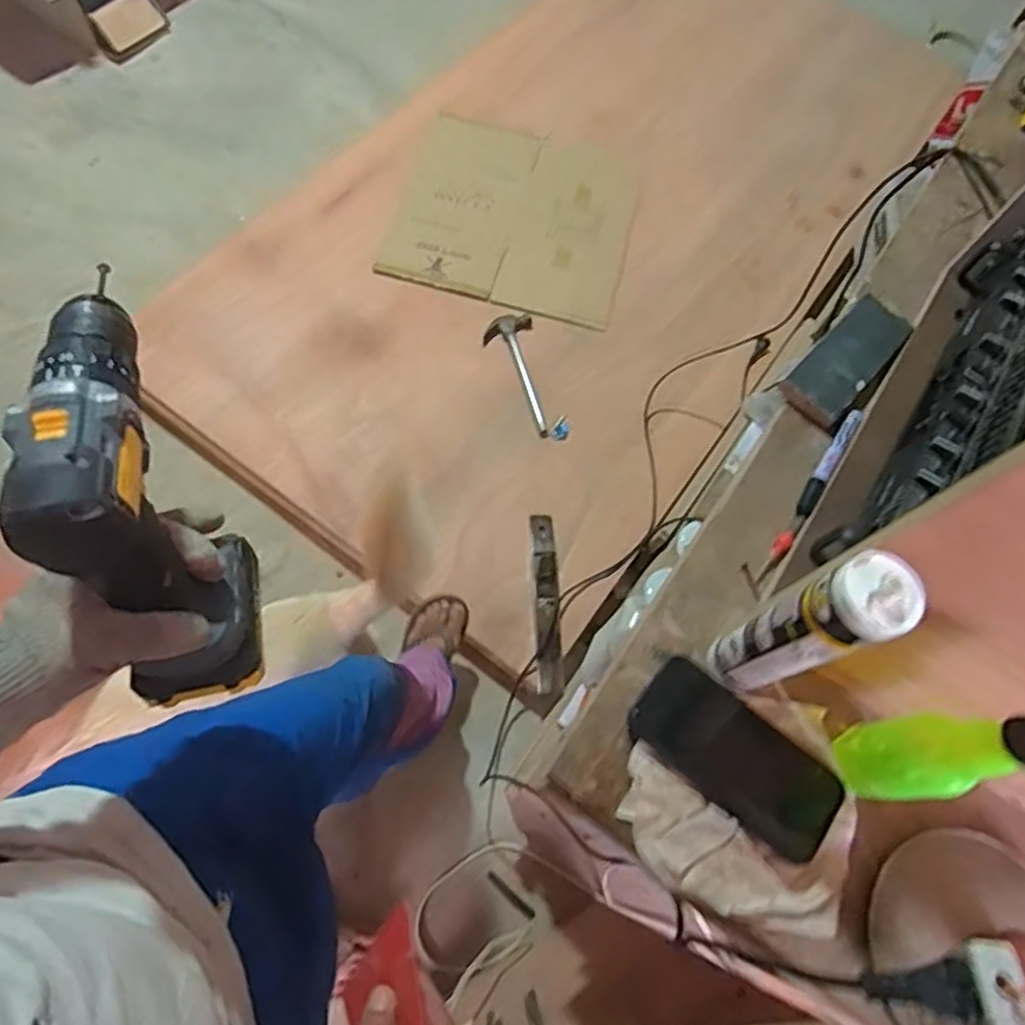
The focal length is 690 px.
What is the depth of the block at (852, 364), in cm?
72.5
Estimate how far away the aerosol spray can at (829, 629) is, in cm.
49.3
